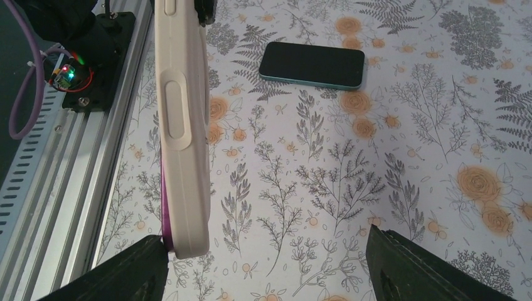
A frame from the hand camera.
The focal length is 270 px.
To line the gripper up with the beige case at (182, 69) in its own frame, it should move 0.031 metres to the left and 0.058 metres up.
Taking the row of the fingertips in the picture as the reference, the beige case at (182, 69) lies above it.
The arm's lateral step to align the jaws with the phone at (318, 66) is 0.063 metres to the right.
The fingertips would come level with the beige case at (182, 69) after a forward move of 0.021 metres.
